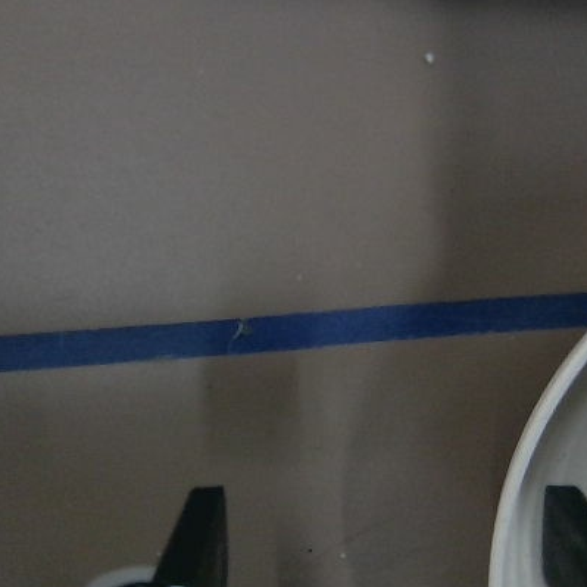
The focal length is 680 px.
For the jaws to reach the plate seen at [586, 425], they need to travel 5.8 centimetres to the right, 1.3 centimetres up and 2.8 centimetres forward.
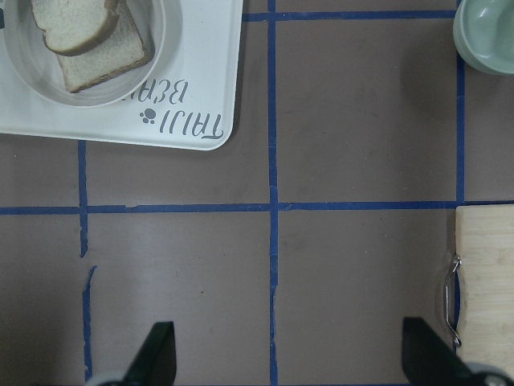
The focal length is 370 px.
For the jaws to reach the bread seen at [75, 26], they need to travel 22.1 centimetres to the left, 21.7 centimetres up and 28.9 centimetres forward.
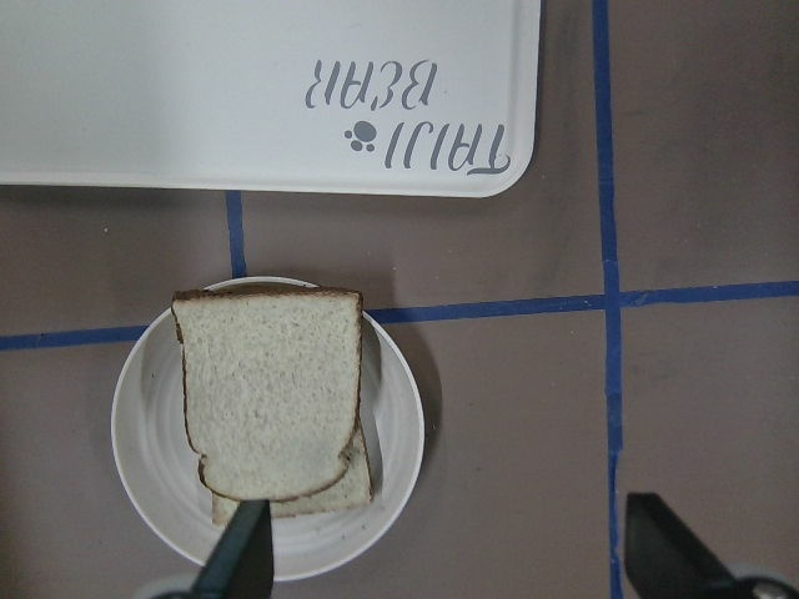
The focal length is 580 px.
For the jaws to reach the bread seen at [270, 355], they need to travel 9.0 centimetres to the left, 0.4 centimetres up and 18.5 centimetres forward.
